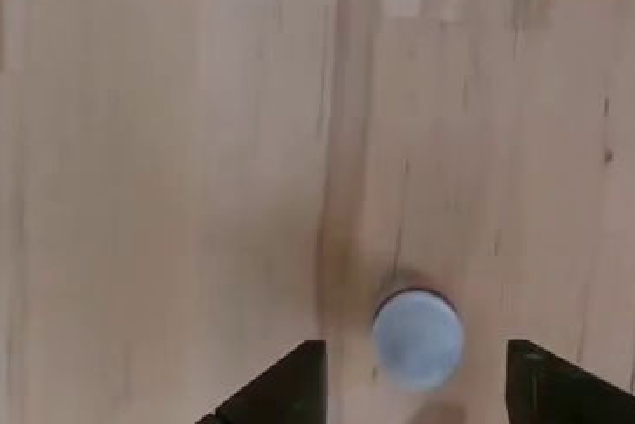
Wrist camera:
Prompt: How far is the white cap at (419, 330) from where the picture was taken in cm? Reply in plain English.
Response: Roughly 10.6 cm from the viewpoint.

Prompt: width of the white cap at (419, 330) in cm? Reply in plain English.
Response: Roughly 1.7 cm.

